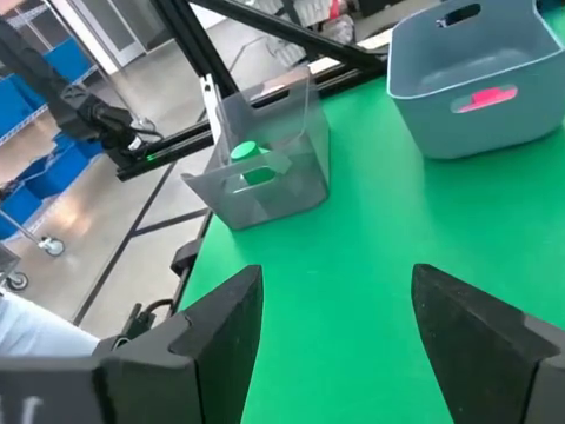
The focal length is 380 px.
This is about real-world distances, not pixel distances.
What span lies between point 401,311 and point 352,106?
0.325 meters

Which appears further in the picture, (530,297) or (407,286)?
(407,286)

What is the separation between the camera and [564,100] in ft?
0.927

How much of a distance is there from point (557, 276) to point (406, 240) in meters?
0.104

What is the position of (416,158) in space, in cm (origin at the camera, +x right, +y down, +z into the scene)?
(13.1, -5.3, 36.9)

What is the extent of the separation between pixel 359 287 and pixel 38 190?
3.453 metres

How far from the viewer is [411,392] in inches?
8.61

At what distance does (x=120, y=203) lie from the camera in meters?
2.952

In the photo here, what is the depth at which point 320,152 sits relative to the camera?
387mm

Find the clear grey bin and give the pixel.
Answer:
[263, 165]

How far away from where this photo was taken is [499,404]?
0.213 ft

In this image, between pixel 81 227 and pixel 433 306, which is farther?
pixel 81 227

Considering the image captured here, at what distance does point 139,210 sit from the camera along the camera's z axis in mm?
2692

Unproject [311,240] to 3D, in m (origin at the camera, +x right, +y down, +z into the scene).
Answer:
(0.027, 0.027, 0.355)

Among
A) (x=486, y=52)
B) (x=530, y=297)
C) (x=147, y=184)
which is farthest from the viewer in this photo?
(x=147, y=184)

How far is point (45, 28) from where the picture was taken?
3.574m

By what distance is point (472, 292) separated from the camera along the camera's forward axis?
8.2 centimetres

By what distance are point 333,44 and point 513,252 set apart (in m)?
0.374
